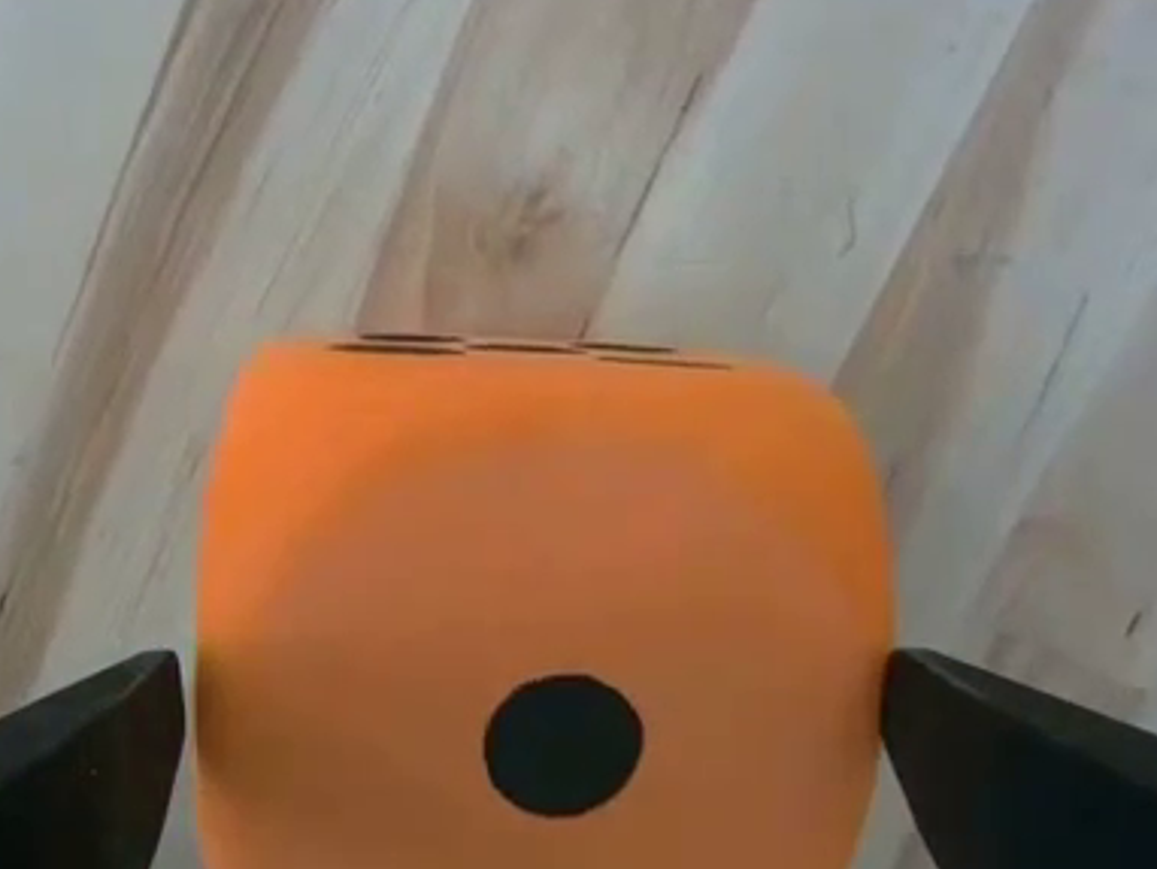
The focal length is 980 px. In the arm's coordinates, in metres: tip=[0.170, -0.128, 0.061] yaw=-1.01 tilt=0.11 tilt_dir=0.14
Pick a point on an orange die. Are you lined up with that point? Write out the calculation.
Orange die: pixel (543, 579)
Spot straight below the gripper: (537, 684)
Error right in the image ≈ 0.000 m
Error up in the image ≈ 0.014 m
Image right, in the arm's axes = (cos(yaw), sin(yaw)) = (cos(-1.01), sin(-1.01)) = (0.532, -0.847)
Image up, in the arm's axes = (-sin(yaw), cos(yaw)) = (0.847, 0.532)
Move = error right × image right + error up × image up = 0.000 × (0.532, -0.847) + 0.014 × (0.847, 0.532) = (0.012, 0.007) m
New position = tip + move = (0.170, -0.128) + (0.012, 0.007) = (0.182, -0.121) m
Distance to move = √(0.012² + 0.007²) = 0.014 m
Lined up (within 0.02 m)? 0.014 < 0.02, so yes
